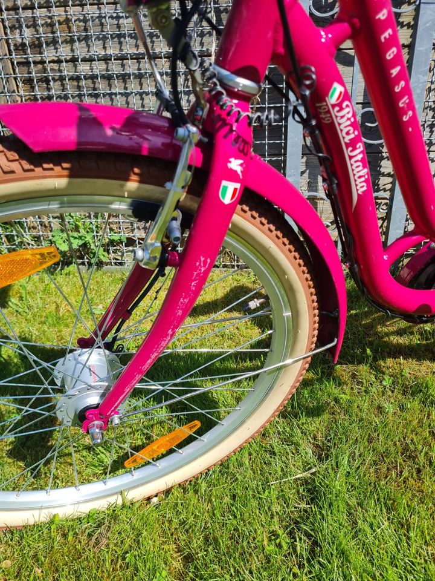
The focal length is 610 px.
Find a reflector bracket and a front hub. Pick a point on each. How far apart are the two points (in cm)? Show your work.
Reflector bracket: at (162, 444), depth ~ 90.0 cm
Front hub: at (84, 383), depth ~ 83.9 cm
Offset in the image plane ~ 14.2 cm
Depth offset = 90.0 - 83.9 = 6.1 cm
Straight-line distance = sqrt(offset in the image plane**2 + depth offset**2) = sqrt(14.2**2 + 6.1**2) = 15.5 cm
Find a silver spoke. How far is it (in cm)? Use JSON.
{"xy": [87, 301], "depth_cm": 86.1}
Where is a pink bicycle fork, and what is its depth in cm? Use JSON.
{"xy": [188, 261], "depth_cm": 71.6}
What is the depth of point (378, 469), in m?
0.944
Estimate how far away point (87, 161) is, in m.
0.676
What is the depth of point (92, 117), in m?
0.668
